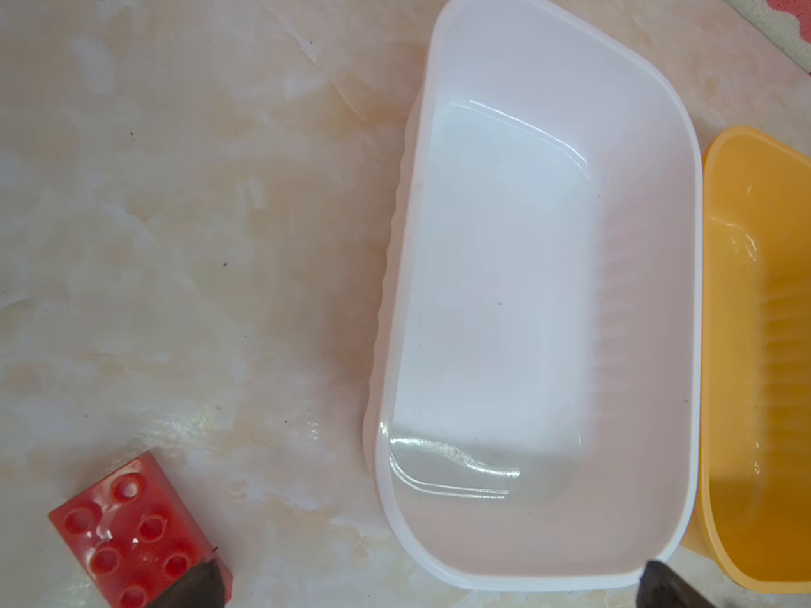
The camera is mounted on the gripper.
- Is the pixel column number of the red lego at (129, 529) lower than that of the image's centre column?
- yes
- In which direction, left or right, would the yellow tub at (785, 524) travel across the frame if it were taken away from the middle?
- right
